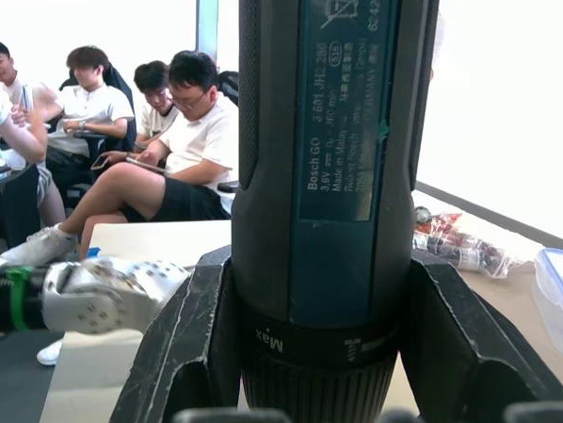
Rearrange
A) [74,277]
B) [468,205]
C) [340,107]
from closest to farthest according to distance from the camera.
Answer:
[340,107]
[74,277]
[468,205]

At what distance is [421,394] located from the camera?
72 mm

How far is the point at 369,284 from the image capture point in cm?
6.7

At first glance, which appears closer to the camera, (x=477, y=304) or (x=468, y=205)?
(x=477, y=304)

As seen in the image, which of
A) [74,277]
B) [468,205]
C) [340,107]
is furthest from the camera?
[468,205]

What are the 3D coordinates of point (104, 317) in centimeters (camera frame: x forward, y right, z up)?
(30.8, -14.7, -8.8)

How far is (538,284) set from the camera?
1.711ft

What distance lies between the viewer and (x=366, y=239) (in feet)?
0.211

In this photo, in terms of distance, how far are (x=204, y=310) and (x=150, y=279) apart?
283 mm

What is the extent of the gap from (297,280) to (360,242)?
13mm

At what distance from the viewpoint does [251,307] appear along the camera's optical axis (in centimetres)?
7.3

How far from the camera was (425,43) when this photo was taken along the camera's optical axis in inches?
2.39

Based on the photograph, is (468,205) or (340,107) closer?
(340,107)

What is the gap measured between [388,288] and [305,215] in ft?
0.074

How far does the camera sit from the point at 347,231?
64 mm

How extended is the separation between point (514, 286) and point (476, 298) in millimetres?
638

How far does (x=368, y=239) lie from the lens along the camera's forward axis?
0.211ft

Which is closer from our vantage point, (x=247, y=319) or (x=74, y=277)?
(x=247, y=319)

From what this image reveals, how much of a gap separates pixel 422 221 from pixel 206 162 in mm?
956

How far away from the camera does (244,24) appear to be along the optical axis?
63mm

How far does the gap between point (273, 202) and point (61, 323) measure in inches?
12.36

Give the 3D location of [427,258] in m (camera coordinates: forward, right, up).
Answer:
(0.077, 0.031, -0.010)

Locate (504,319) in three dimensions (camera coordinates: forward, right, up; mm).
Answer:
(61, 37, -18)
